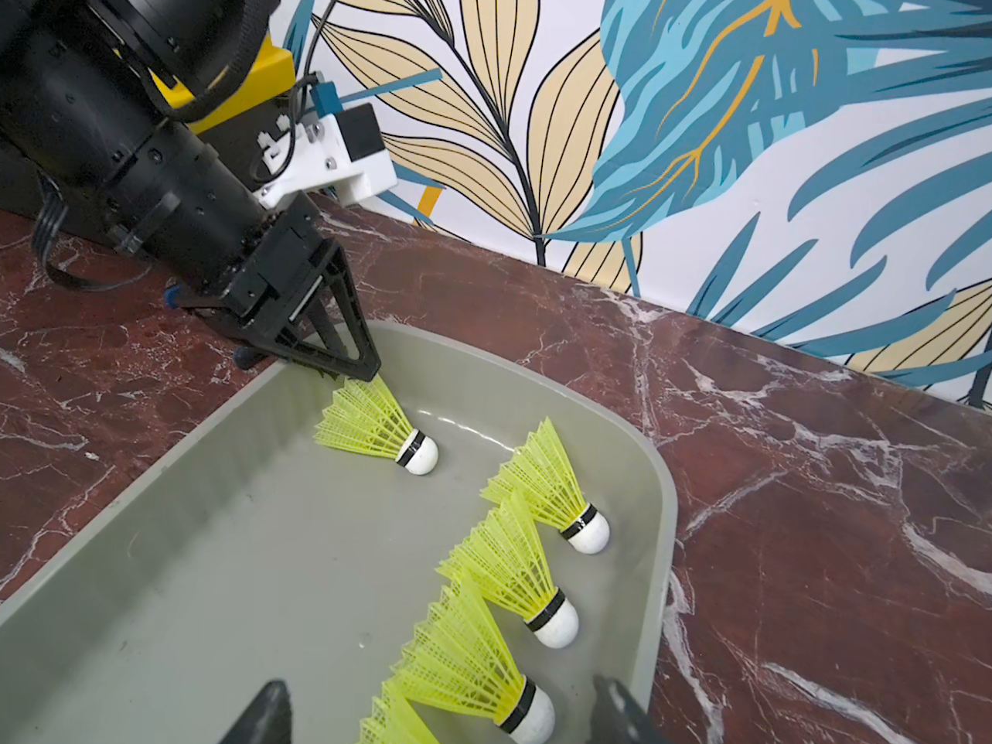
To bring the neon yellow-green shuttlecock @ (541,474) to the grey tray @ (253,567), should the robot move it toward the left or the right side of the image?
left

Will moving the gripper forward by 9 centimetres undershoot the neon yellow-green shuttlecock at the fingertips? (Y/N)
Y

